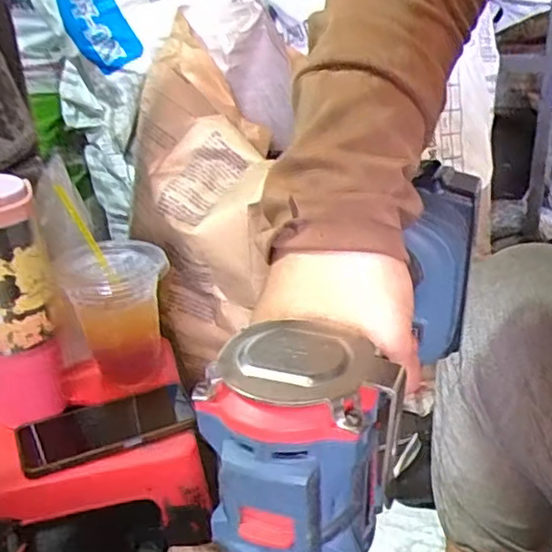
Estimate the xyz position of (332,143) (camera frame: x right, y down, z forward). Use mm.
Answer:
(22, -50, 252)

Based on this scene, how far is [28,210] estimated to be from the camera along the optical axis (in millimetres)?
562

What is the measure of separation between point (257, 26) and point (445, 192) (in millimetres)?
718

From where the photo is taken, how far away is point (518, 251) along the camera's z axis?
0.49 m

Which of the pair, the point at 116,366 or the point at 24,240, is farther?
the point at 116,366

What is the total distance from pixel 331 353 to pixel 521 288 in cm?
29.0

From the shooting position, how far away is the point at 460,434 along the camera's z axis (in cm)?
49.2

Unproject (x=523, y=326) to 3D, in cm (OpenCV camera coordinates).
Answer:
(17.6, 3.6, 43.9)

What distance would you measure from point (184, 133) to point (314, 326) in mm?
688

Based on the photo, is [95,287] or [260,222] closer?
[95,287]

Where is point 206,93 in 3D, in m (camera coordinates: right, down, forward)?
(-0.093, -0.251, 0.934)

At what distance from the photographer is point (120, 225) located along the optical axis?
120.1 cm

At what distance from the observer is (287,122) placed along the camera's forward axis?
103.6 centimetres

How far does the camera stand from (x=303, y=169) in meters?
0.26

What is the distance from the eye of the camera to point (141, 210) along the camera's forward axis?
90.8 cm

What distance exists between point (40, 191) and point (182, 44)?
374 mm

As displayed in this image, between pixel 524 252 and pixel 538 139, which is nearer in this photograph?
pixel 524 252

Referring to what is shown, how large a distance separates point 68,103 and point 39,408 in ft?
2.19

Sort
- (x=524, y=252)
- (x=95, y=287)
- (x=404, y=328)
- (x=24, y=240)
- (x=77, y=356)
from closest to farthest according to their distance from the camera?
(x=404, y=328)
(x=524, y=252)
(x=24, y=240)
(x=95, y=287)
(x=77, y=356)

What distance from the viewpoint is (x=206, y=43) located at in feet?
3.18

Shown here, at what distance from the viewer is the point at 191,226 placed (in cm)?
83.3

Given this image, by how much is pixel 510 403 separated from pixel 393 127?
27.3 cm

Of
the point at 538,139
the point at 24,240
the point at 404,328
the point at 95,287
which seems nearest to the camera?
the point at 404,328
